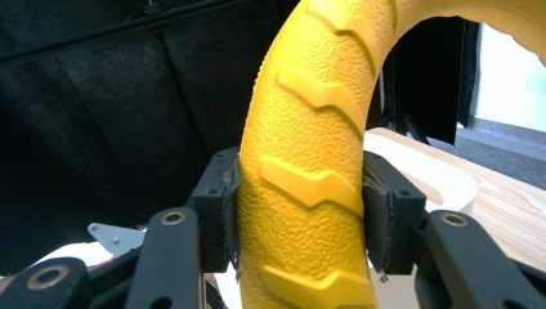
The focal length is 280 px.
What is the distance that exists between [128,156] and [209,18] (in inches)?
26.73

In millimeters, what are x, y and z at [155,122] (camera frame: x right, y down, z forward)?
(-505, -140, 1208)

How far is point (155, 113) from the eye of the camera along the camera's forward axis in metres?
1.196

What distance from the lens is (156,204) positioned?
1.324 metres

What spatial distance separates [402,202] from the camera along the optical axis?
0.073 meters

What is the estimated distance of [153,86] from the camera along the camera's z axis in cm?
116.2

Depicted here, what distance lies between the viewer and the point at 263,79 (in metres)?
0.087

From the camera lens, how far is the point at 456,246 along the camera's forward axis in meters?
0.061

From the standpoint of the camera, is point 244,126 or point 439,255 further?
point 244,126

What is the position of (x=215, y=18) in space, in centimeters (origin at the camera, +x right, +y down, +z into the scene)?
(-23.5, -57.3, 116.8)

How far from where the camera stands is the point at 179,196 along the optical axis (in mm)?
1361

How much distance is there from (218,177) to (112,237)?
263 millimetres

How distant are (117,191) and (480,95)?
2006 millimetres

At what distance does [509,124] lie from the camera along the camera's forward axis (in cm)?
154.7

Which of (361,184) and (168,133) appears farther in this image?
(168,133)

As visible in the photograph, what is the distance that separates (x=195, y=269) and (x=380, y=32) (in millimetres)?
83

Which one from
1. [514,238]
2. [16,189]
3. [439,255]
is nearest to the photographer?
[439,255]

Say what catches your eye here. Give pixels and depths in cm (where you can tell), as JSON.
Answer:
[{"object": "yellow ring", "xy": [309, 160]}, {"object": "white bin", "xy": [444, 174], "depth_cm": 27.7}]
